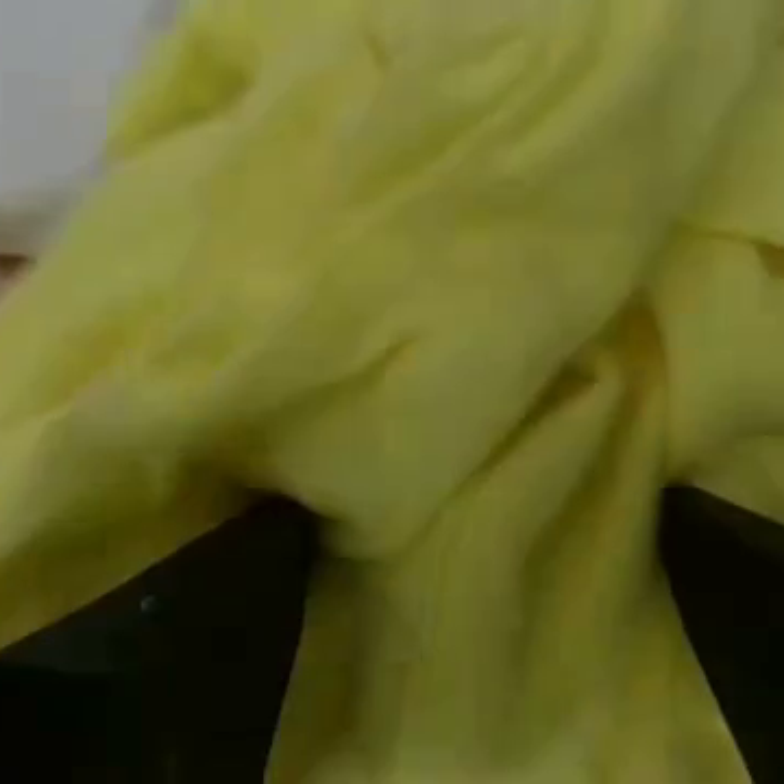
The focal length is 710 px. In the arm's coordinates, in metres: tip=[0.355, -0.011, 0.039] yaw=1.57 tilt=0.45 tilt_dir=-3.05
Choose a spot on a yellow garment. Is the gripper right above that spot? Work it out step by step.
Yellow garment: at (443, 327)
Spot straight below the gripper: (501, 514)
Error right in the image ≈ -0.008 m
Error up in the image ≈ 0.026 m
Image right, in the arm's axes = (cos(yaw), sin(yaw)) = (cos(1.57), sin(1.57)) = (0.001, 1.000)
Image up, in the arm's axes = (-sin(yaw), cos(yaw)) = (-1.000, 0.001)
Move = error right * image right + error up * image up = -0.008 * (0.001, 1.000) + 0.026 * (-1.000, 0.001) = (-0.026, -0.008) m
Target = tip + move = (0.355, -0.011) + (-0.026, -0.008) = (0.329, -0.019) m
Length of the move = sqrt((-0.026)^2 + (-0.008)^2) = 0.027 m
Lined up (within 0.02 m)? 0.027 >= 0.02, so no
